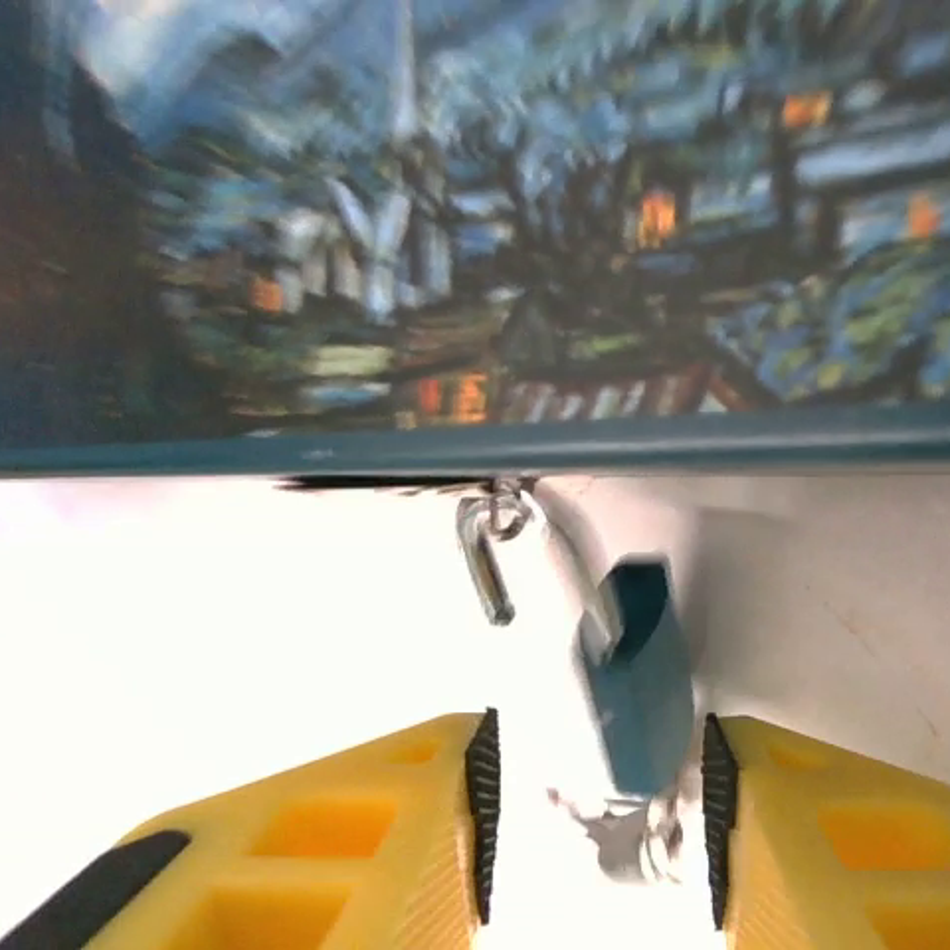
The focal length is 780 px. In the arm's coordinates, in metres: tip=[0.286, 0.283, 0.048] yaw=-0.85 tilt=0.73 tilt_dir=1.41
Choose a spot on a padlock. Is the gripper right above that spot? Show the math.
Padlock: at (636, 695)
Where the gripper would land: (636, 736)
Error right in the image ≈ 0.001 m
Error up in the image ≈ 0.006 m
Image right, in the arm's axes = (cos(yaw), sin(yaw)) = (cos(-0.85), sin(-0.85)) = (0.660, -0.751)
Image up, in the arm's axes = (-sin(yaw), cos(yaw)) = (0.751, 0.660)
Move = error right · image right + error up · image up = 0.001 · (0.660, -0.751) + 0.006 · (0.751, 0.660) = (0.005, 0.003) m
Target = tip + move = (0.286, 0.283) + (0.005, 0.003) = (0.291, 0.286) m
Length of the move = √(0.005² + 0.003²) = 0.006 m
Lined up (within 0.02 m)? 0.006 < 0.02, so yes
